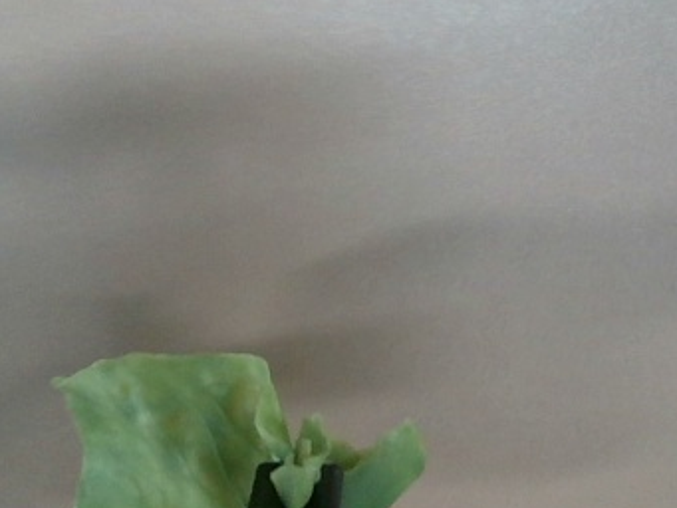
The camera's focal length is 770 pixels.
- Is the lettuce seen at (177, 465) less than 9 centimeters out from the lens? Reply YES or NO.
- NO.
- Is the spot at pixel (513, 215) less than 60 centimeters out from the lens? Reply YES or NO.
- YES.
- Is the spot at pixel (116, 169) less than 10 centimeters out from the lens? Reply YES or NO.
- NO.
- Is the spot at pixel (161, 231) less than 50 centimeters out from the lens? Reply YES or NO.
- YES.
